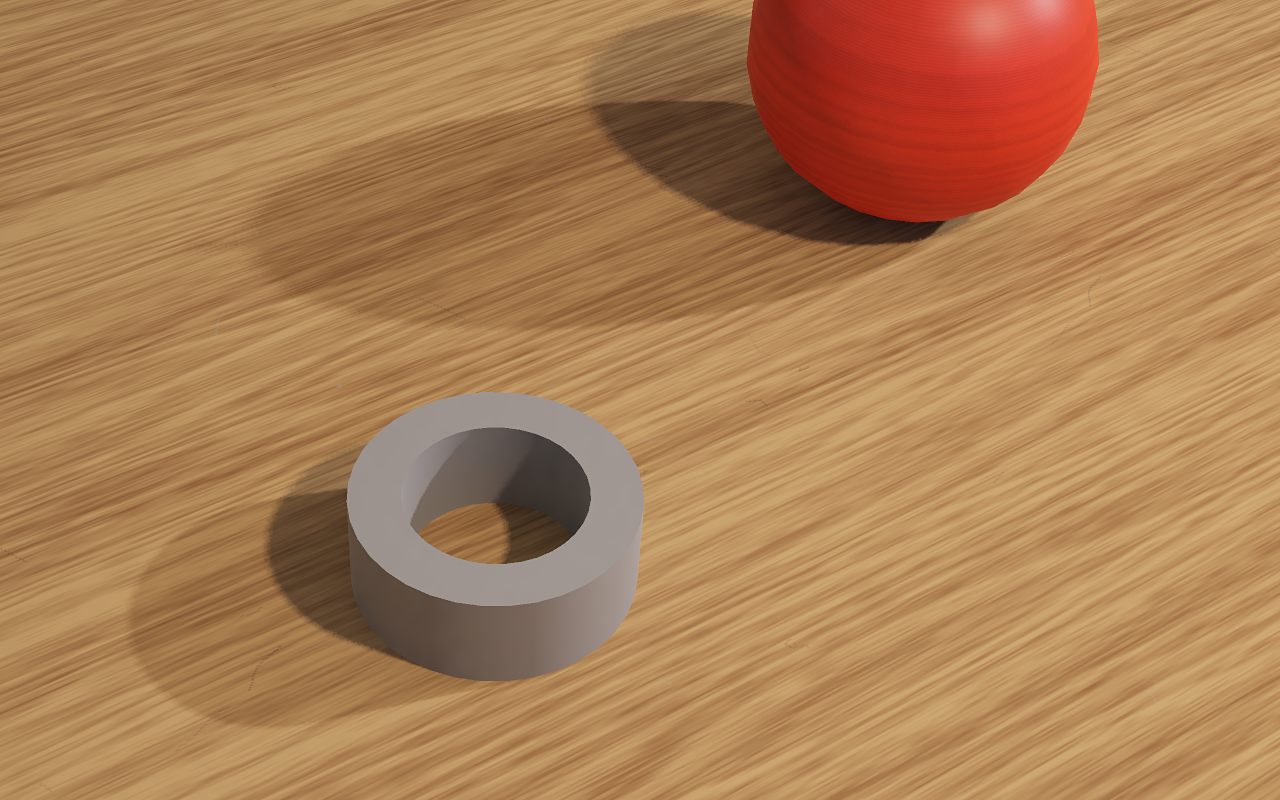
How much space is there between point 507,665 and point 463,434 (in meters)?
0.04

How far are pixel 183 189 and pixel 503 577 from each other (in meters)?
0.14

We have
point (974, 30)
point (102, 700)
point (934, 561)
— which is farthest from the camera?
point (974, 30)

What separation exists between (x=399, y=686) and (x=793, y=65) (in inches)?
5.86

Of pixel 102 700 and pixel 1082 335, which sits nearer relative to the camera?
pixel 102 700

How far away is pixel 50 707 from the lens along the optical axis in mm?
327

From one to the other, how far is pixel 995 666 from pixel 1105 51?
0.652 feet

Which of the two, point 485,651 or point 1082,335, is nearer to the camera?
point 485,651

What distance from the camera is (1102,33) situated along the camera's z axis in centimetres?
49.3

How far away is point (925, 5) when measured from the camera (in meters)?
0.39

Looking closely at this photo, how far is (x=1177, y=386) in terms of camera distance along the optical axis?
40.0 centimetres

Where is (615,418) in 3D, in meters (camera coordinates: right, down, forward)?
(-0.005, 0.004, 0.384)

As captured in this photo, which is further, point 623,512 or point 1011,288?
point 1011,288

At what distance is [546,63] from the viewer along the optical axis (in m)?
0.47

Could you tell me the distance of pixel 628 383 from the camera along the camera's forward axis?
0.39 metres

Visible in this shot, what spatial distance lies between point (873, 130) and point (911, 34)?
0.02 meters

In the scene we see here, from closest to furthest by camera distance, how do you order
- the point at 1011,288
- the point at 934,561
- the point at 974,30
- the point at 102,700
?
the point at 102,700, the point at 934,561, the point at 974,30, the point at 1011,288

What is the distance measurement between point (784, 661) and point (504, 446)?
6.2 cm

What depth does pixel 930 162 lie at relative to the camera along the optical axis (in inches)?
15.63

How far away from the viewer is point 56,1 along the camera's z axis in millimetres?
475

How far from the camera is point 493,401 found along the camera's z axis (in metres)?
0.36

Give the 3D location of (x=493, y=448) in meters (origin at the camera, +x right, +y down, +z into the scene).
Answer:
(-0.026, 0.009, 0.356)

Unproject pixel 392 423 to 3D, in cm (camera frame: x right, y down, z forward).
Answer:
(-4.3, 0.4, 35.2)
